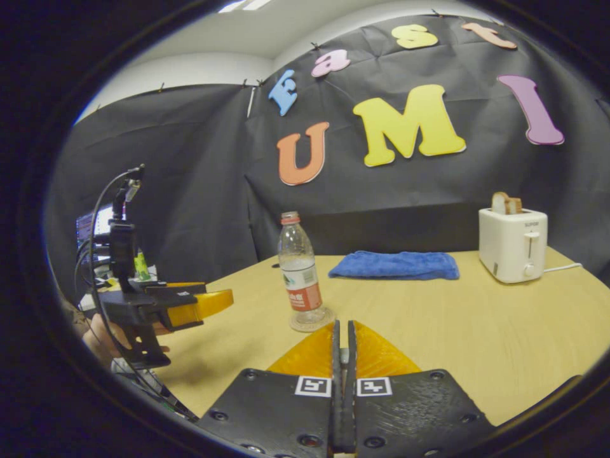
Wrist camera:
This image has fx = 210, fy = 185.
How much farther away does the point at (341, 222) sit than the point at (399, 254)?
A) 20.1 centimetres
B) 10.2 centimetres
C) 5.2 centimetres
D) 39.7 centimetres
A)
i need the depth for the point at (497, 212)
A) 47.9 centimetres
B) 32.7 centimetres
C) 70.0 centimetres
B)
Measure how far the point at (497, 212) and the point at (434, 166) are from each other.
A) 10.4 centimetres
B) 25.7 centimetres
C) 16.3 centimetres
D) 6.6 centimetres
B)
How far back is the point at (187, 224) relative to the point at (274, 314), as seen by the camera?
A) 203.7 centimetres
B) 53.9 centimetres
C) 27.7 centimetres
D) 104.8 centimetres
B)
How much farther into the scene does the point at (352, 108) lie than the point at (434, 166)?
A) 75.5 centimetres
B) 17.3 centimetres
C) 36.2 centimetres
B)
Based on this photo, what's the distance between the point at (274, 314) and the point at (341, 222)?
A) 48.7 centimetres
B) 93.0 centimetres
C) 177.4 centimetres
A)
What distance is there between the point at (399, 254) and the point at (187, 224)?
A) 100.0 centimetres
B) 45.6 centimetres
A)
